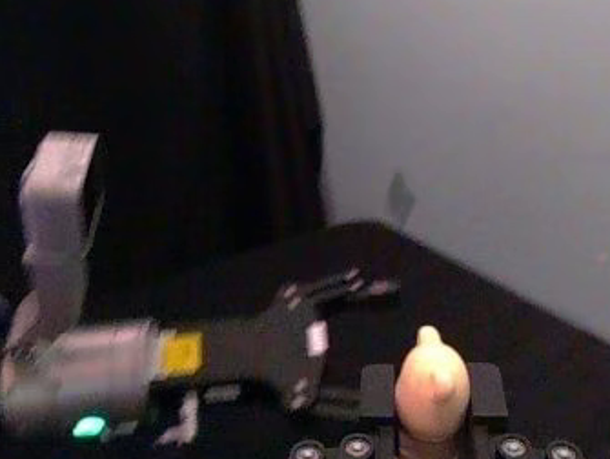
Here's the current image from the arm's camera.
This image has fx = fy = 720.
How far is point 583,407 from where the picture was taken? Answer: About 52.9 cm
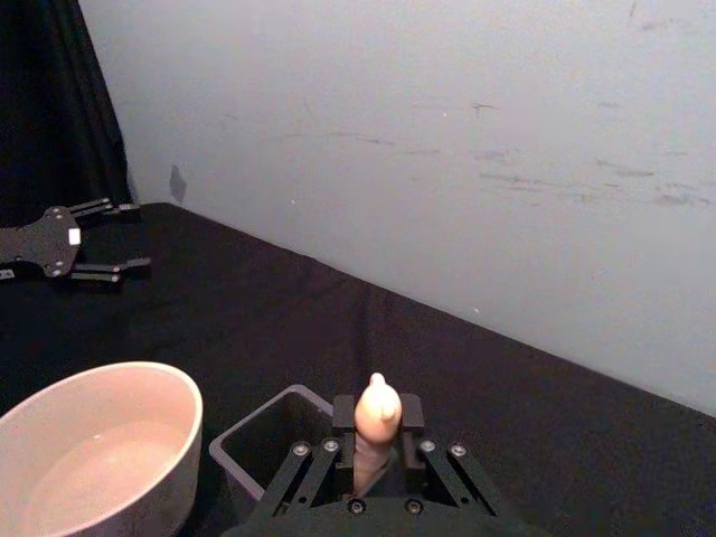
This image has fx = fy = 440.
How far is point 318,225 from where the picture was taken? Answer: About 59.6 cm
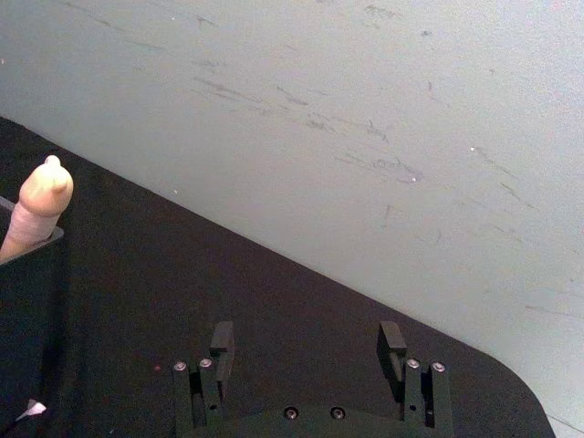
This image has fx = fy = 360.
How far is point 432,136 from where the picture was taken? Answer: About 36.2 cm
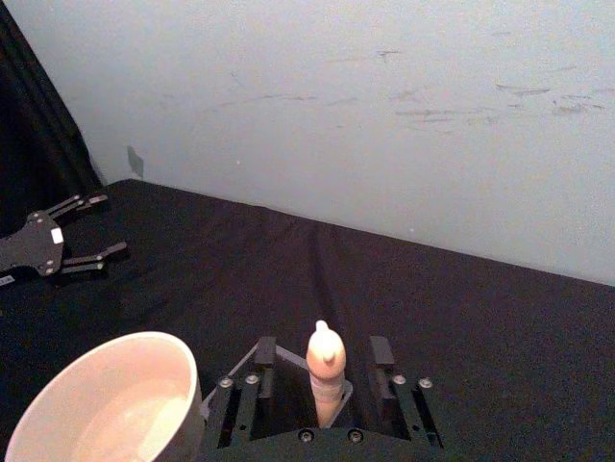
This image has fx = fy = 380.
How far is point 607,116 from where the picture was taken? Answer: About 29.1 cm
